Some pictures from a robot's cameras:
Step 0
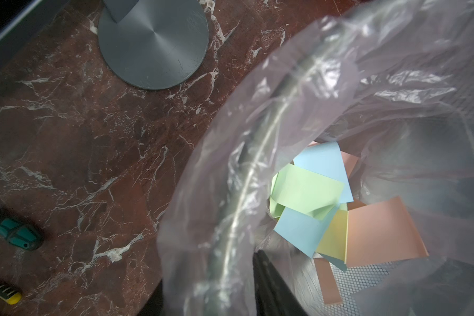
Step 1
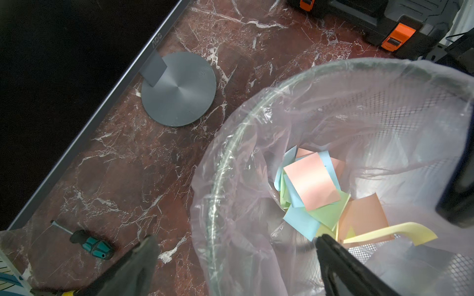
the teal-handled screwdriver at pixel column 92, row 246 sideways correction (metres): left by 0.30
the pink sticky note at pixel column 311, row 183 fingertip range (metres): 0.20
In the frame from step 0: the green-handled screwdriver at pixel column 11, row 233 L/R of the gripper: left
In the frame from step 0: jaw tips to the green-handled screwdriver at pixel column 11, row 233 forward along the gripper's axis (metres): 0.13
